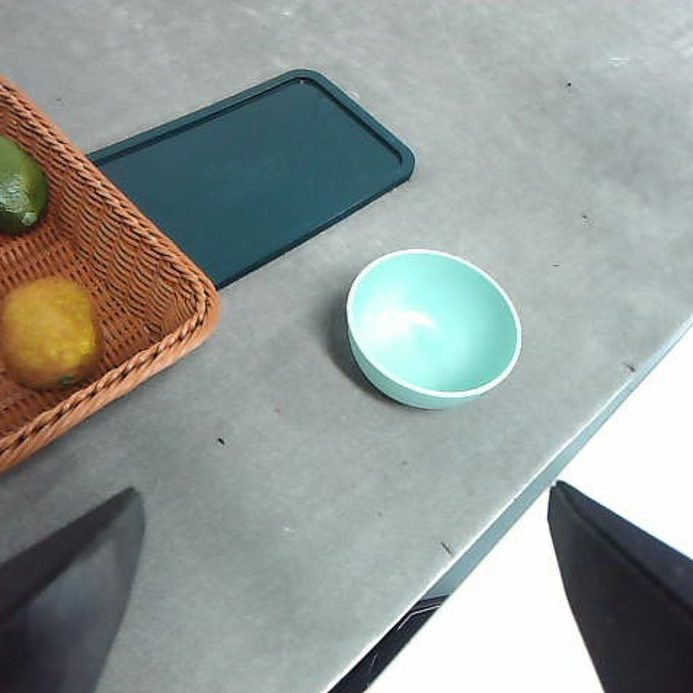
(1) With the gripper at the image centre, which of its sides is less likely to bump the brown wicker basket near (150, 242), left or right?
Solution: right
(2) Because of the brown wicker basket near (150, 242), which side of the frame is the risky lane, right or left?
Solution: left
